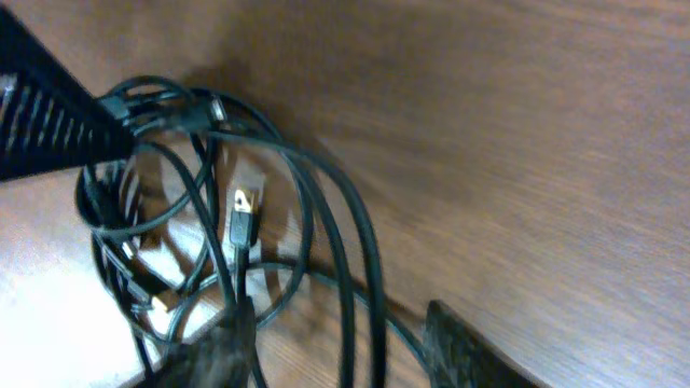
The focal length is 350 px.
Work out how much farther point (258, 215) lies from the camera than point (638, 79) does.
67 mm

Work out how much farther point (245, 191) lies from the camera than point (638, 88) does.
66 mm

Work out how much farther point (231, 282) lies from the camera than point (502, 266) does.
45 mm

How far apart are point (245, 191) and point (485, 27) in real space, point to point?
144 mm

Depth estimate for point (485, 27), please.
152 mm

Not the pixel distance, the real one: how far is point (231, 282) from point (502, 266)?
137 mm

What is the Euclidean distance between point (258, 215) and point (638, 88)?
179 mm

